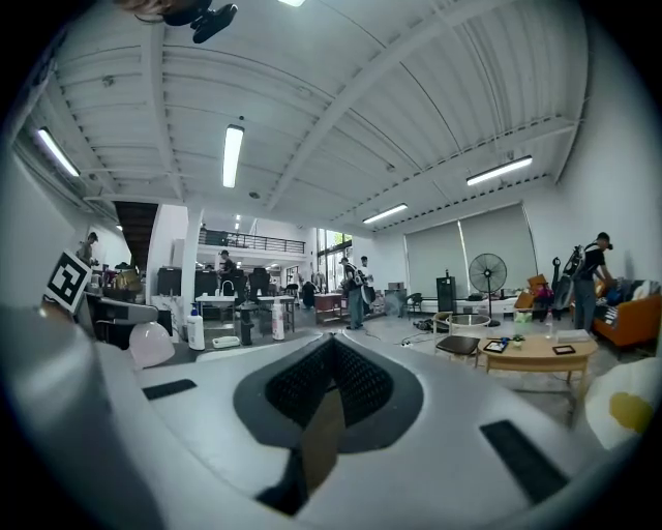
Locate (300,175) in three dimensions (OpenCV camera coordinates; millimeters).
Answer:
(-523, -1463, 2558)

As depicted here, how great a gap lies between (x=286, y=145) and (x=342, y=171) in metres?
1.04

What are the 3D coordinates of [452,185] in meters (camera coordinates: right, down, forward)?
(2.530, -1.491, 2.570)

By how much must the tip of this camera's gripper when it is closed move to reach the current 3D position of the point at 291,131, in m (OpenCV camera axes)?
(-0.498, -1.693, 1.572)

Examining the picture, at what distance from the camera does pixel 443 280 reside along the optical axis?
3457 mm

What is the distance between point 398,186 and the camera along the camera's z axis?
2.82 m

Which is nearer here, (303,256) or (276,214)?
(276,214)

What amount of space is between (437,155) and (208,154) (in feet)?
11.79

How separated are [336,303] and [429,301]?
8.308ft

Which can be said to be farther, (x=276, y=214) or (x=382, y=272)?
(x=382, y=272)

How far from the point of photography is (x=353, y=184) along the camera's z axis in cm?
285.9

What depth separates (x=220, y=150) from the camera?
176.4cm

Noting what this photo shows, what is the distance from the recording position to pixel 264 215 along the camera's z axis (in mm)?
3351

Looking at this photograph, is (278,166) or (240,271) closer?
(278,166)

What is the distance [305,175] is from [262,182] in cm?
85.7

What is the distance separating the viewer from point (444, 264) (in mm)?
3560

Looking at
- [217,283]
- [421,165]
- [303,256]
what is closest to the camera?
[421,165]

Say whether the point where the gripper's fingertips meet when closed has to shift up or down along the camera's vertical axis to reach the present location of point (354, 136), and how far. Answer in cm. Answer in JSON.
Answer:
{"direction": "up", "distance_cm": 170.0}

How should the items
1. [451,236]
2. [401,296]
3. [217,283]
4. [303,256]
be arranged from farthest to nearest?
[303,256] → [401,296] → [451,236] → [217,283]

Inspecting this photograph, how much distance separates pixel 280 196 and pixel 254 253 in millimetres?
2371

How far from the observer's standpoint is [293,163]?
2.15 m

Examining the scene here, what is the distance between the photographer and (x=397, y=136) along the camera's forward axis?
1.73m

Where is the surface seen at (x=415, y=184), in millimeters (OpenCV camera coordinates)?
(1683, -1446, 2698)

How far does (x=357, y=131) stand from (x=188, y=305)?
3.96 metres

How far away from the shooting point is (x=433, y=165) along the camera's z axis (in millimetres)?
2173

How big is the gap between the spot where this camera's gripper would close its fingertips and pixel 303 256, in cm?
508.5

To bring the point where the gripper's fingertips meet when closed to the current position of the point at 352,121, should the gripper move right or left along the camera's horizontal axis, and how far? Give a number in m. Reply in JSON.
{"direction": "right", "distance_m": 0.283}
